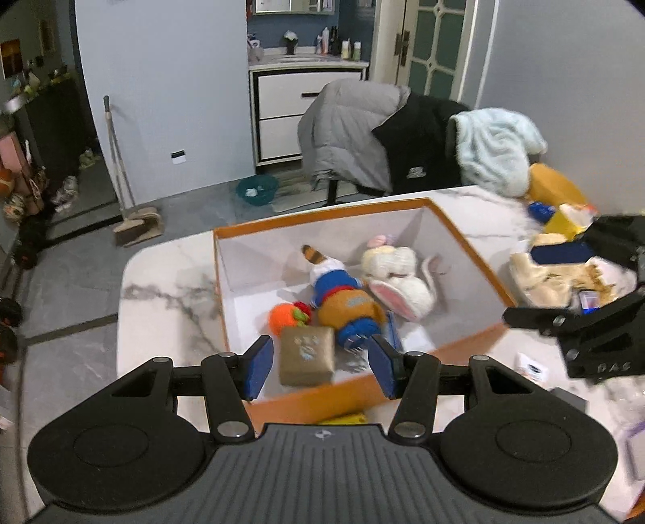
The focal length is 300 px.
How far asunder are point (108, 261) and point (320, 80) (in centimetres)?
168.0

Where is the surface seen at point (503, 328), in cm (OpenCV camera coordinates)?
(18.5, 6.0, 26.5)

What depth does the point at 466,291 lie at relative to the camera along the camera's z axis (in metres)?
0.360

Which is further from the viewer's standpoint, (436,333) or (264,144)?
(264,144)

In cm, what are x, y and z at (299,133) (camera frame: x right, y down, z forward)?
(-8.8, -51.0, 104.3)

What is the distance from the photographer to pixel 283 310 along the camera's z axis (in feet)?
1.163

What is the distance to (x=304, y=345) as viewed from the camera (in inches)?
12.61

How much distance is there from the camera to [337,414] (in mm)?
285

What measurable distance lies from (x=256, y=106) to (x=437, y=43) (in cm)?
113.0

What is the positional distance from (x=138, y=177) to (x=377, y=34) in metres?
1.719

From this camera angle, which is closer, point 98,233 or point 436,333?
point 436,333

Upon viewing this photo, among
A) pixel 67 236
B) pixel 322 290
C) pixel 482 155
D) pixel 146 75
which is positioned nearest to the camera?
pixel 322 290

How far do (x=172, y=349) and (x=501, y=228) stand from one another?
65.3 centimetres

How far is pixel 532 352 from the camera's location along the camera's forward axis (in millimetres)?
364

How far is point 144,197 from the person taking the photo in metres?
1.640

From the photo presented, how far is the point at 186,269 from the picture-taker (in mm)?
445

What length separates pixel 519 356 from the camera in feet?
1.164

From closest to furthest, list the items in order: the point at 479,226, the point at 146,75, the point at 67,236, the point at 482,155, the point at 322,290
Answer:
the point at 322,290 < the point at 479,226 < the point at 482,155 < the point at 146,75 < the point at 67,236

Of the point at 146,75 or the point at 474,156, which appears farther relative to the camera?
the point at 146,75

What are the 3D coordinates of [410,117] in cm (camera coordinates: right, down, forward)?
(26.1, -45.6, 79.0)

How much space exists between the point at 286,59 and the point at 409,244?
1792 millimetres

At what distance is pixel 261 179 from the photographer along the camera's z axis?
6.091 ft

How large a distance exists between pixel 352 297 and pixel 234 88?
63.01 inches
